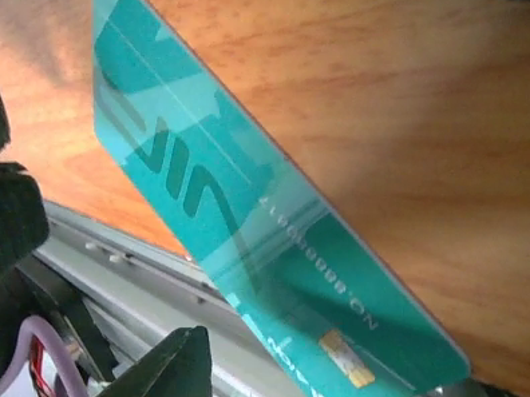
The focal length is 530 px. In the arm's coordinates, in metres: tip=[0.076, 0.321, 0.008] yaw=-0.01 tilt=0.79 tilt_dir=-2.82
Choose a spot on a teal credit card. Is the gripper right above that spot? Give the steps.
Teal credit card: pixel (316, 296)
Going straight down, the gripper lands at: (329, 353)
Gap right in the picture ≈ -0.003 m
Gap up in the picture ≈ 0.014 m
Picture right, in the arm's axes = (cos(yaw), sin(yaw)) = (cos(-0.01), sin(-0.01)) = (1.000, -0.010)
Picture up, in the arm's axes = (-sin(yaw), cos(yaw)) = (0.010, 1.000)
Move = gap right × picture right + gap up × picture up = -0.003 × (1.000, -0.010) + 0.014 × (0.010, 1.000) = (-0.003, 0.014) m
New position = tip + move = (0.076, 0.321) + (-0.003, 0.014) = (0.073, 0.335) m
Length of the move = √((-0.003)² + 0.014²) = 0.014 m
Lined up (within 0.02 m)? 0.014 < 0.02, so yes
